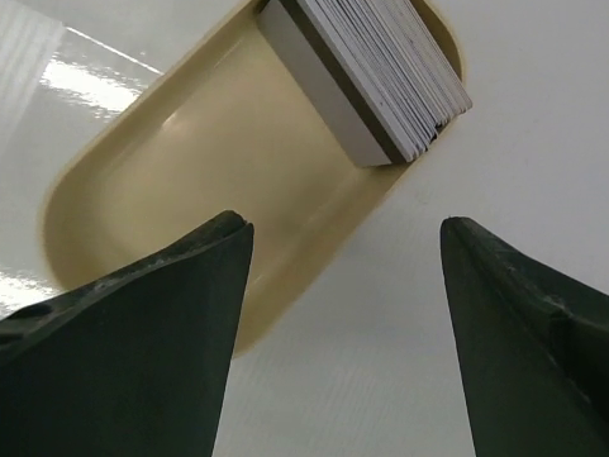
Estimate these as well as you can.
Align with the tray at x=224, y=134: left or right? Left
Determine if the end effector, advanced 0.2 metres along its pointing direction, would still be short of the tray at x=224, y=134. No
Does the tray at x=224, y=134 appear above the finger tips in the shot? Yes
